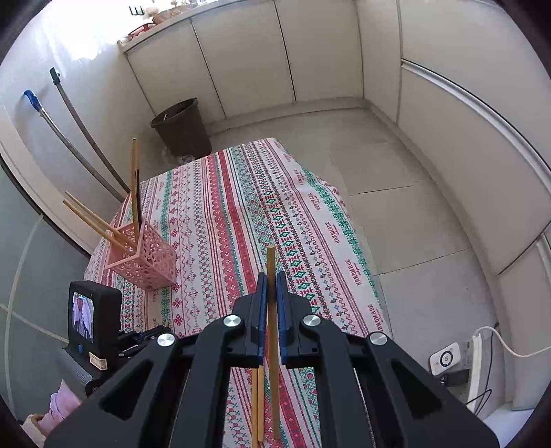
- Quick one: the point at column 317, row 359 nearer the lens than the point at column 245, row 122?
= Yes.
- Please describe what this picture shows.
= A black gripper is positioned over a striped cloth, with thin wooden sticks near its jaws, a pink container holding more sticks to the left, a dark bin behind, and pale panels around a grey surface.
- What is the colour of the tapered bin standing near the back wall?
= Black
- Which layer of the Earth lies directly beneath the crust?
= The mantle
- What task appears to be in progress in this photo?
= Handling thin wooden sticks
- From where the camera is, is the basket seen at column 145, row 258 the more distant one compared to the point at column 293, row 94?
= No.
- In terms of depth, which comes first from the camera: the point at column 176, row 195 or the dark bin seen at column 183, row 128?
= point at column 176, row 195
